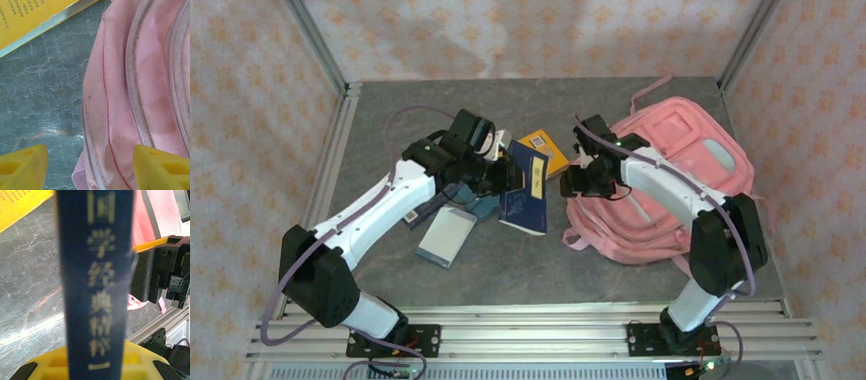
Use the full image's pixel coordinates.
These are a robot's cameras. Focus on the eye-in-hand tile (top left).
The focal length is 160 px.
Measured from the camera, the orange-yellow book at (x=14, y=24) is 0.17m away.
In image space, the end effector points at the orange-yellow book at (x=14, y=24) after moving up.
The lateral correction needed for the orange-yellow book at (x=14, y=24) is to the left.
